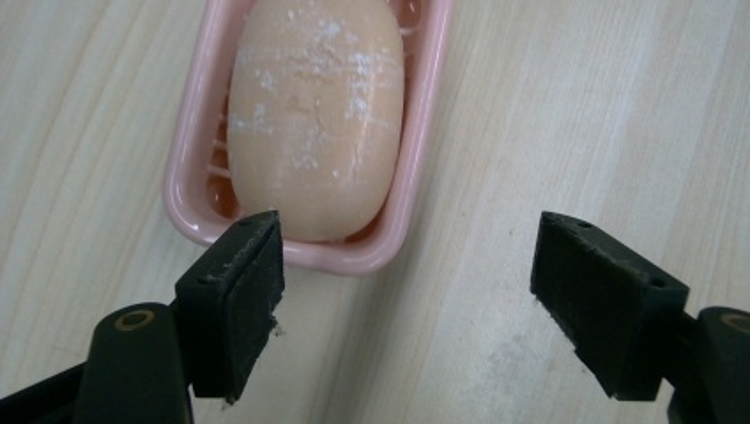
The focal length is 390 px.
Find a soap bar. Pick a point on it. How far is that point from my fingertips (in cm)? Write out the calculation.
Where the fingertips would meet: at (407, 237), depth ~ 11.4 cm
Soap bar: at (315, 92), depth ~ 11.8 cm
Ahead = object depth - fingertip depth = 11.8 - 11.4 = 0.4 cm
Right of the fingertips ~ -2.8 cm
Down from the fingertips ~ -4.4 cm
Distance = sqrt(ahead**2 + right**2 + down**2) = sqrt(0.4**2 + (-2.8)**2 + (-4.4)**2) = 5.2 cm
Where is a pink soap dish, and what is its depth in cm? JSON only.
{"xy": [204, 209], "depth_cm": 13.7}
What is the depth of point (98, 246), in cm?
16.0
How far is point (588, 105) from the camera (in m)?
0.163
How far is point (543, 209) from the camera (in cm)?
16.1
